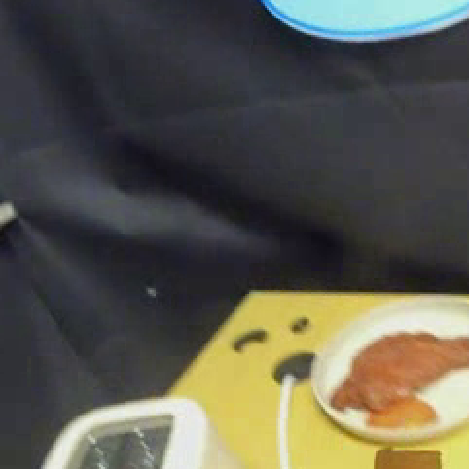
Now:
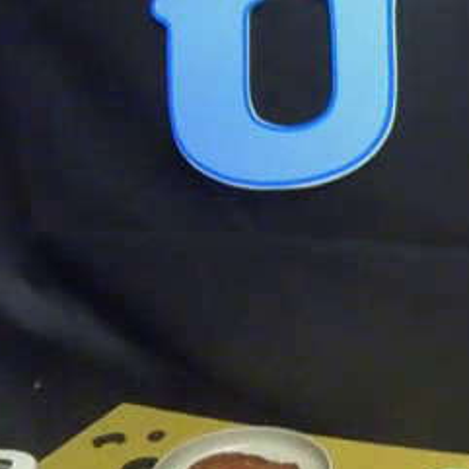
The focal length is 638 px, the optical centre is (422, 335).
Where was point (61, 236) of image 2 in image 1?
[148, 133]
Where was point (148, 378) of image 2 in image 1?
[277, 259]
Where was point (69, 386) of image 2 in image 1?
[187, 284]
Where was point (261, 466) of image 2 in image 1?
[432, 344]
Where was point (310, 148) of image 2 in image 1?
out of view
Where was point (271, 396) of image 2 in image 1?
[422, 257]
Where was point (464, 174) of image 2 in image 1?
out of view
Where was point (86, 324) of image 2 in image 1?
[196, 219]
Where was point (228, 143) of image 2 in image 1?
out of view
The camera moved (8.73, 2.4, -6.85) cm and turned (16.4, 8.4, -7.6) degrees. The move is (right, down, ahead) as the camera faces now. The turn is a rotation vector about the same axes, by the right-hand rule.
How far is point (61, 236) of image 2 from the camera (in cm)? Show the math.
Same point in image 1: (148, 133)
Lens distortion: too large to triangulate
Depth ≈ 81.4 cm
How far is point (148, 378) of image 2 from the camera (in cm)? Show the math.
Same point in image 1: (277, 259)
Lens distortion: too large to triangulate
Depth ≈ 89.7 cm
